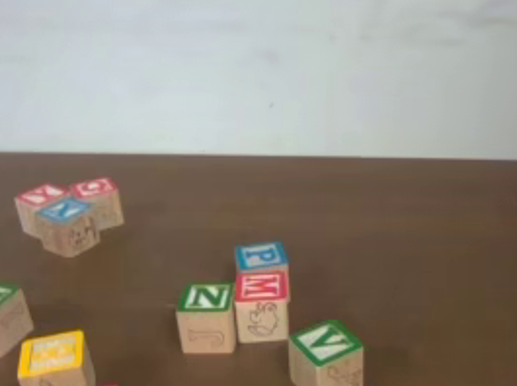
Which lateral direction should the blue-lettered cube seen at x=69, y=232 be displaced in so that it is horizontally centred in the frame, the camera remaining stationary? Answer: Right
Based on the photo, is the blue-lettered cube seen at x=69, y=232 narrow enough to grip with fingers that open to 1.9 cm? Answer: No
